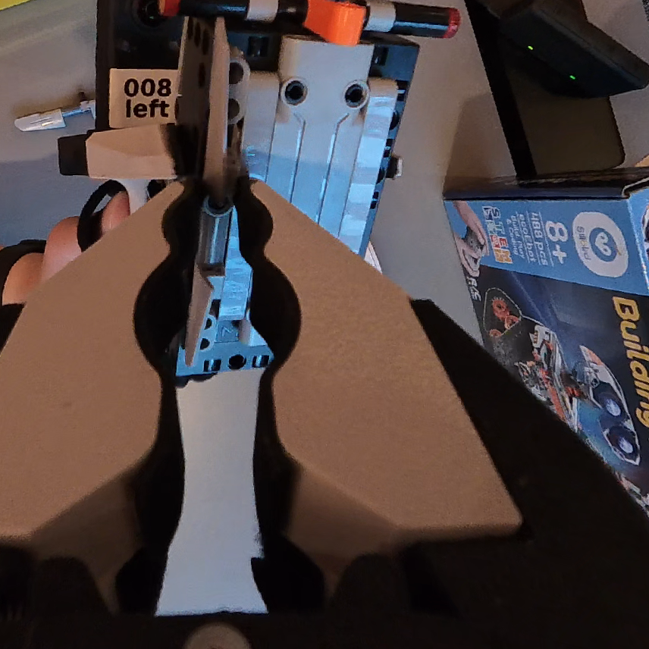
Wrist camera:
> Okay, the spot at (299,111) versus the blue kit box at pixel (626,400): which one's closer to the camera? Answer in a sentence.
From the camera's viewpoint, the closer of the spot at (299,111) and the blue kit box at pixel (626,400) is the spot at (299,111).
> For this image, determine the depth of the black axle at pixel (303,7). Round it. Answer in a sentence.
The distance from the camera to the black axle at pixel (303,7) is 14 centimetres.
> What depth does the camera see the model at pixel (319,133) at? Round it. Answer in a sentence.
The distance from the camera to the model at pixel (319,133) is 15 centimetres.
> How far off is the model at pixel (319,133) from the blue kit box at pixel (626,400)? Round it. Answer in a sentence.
distance from the blue kit box at pixel (626,400) to the model at pixel (319,133) is roughly 37 centimetres
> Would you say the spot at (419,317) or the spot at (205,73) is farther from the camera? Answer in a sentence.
For the spot at (419,317) versus the spot at (205,73), the deeper object is the spot at (205,73).
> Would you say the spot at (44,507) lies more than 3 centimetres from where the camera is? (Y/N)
Y
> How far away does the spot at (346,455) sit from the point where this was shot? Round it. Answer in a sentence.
The depth at the spot at (346,455) is 8 centimetres.
